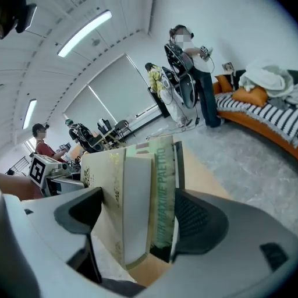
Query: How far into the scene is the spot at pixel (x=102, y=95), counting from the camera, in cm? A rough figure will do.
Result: It's about 266 cm away.
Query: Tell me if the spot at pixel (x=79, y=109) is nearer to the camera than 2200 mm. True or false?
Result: False
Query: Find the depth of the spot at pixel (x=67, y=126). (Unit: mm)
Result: That's 2901 mm.
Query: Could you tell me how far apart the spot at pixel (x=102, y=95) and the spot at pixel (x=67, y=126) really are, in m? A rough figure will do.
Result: 2.19 m
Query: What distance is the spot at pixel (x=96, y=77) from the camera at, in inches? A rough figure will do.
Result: Somewhere near 89 in.
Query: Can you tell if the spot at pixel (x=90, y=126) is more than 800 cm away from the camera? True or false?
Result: False
